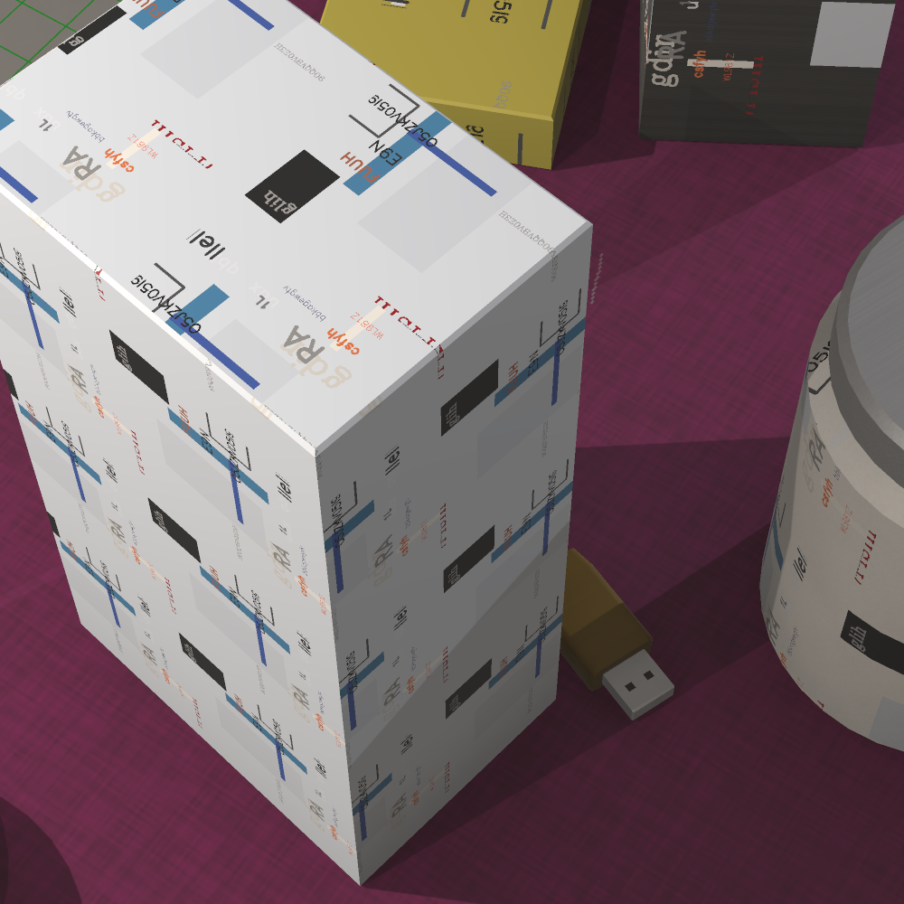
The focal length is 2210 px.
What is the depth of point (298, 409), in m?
0.344
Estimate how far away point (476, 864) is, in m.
0.491
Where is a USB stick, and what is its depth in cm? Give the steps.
Pixel: (608, 641)
Endpoints: (570, 664), (632, 613)
Size in the image = √((632 − 570)² + (664 − 613)²) = 80 px
Real size ≈ 1.9 cm
Distance = focal length × real size / size in the image = 2210 × 1.9 / 80 = 52.5 cm
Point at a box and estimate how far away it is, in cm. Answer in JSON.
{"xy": [295, 400], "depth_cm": 34.5}
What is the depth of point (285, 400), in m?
0.345
